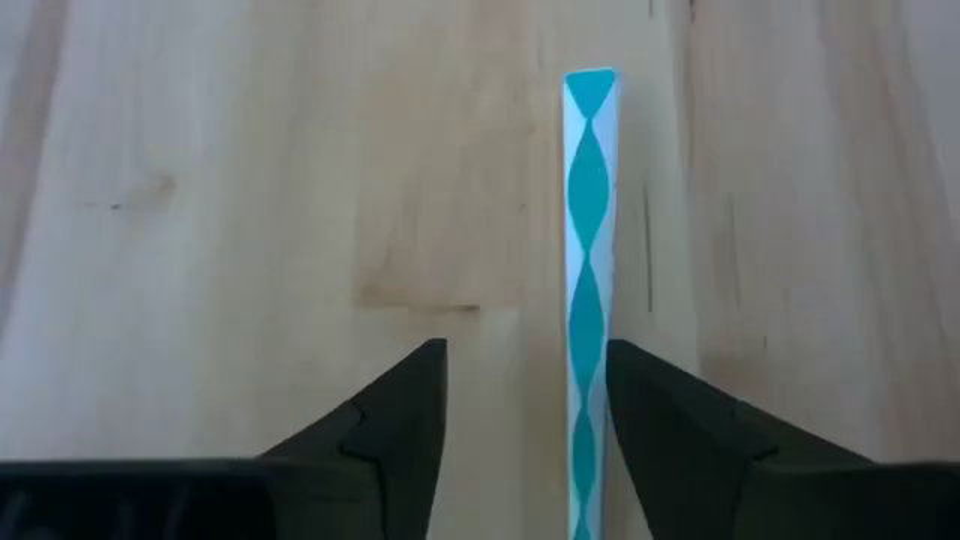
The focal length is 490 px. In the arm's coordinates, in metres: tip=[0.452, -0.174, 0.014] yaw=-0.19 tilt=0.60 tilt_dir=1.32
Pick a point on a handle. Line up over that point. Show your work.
Handle: pixel (590, 285)
Spot straight below the gripper: (522, 363)
Offset right in the image ~ 0.016 m
Offset up in the image ~ 0.017 m
Image right, in the arm's axes = (cos(yaw), sin(yaw)) = (cos(-0.19), sin(-0.19)) = (0.982, -0.189)
Image up, in the arm's axes = (-sin(yaw), cos(yaw)) = (0.189, 0.982)
Move = offset right * image right + offset up * image up = 0.016 * (0.982, -0.189) + 0.017 * (0.189, 0.982) = (0.019, 0.014) m
Goal = tip + move = (0.452, -0.174) + (0.019, 0.014) = (0.471, -0.160) m
Length of the move = sqrt(0.019**2 + 0.014**2) = 0.024 m
Lined up to begin with (within 0.02 m)? 0.024 >= 0.02, so no
